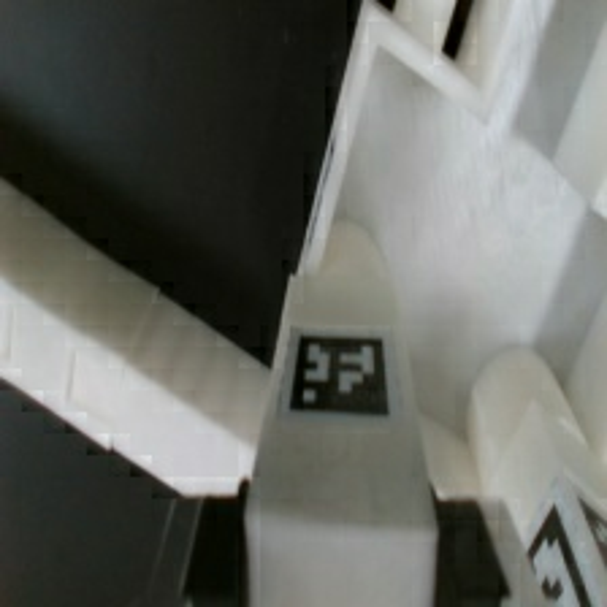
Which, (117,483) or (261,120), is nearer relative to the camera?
(261,120)

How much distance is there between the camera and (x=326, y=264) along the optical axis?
0.377 feet

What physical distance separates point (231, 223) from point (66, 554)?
0.420 ft

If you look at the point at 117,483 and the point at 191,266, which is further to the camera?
the point at 117,483

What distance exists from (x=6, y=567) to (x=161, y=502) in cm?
8.7

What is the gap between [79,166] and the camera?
15.7cm

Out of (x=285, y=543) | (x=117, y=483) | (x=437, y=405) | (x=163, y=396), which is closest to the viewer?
(x=285, y=543)

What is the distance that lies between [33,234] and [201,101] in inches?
2.63

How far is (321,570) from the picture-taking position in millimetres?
67

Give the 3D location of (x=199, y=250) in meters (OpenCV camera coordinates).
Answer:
(-0.041, -0.010, 0.161)

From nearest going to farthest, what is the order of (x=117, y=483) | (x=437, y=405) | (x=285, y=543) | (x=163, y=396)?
(x=285, y=543)
(x=163, y=396)
(x=437, y=405)
(x=117, y=483)

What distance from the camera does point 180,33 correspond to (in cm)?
14.3

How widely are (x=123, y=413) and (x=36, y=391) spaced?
2.9 cm

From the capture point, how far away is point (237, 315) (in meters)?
0.17

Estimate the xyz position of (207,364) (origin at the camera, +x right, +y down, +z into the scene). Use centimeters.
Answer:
(-3.7, 1.4, 15.8)

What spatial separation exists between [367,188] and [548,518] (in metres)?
0.08

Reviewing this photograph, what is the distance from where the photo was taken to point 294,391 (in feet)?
0.27

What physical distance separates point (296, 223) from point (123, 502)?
11.0 centimetres

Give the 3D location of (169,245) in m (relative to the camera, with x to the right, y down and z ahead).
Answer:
(-0.052, -0.011, 0.162)

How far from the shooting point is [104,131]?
0.15 metres

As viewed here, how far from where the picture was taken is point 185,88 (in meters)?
0.15

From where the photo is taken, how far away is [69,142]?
15.5 centimetres

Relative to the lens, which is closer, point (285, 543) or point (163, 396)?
point (285, 543)
